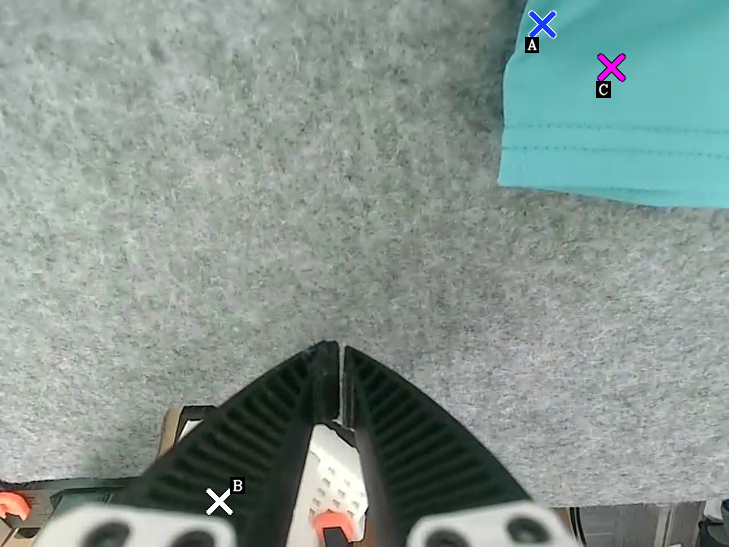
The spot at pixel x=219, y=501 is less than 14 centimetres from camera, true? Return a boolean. True
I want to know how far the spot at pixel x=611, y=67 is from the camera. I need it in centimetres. 14.0
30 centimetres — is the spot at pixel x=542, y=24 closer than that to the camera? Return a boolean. True
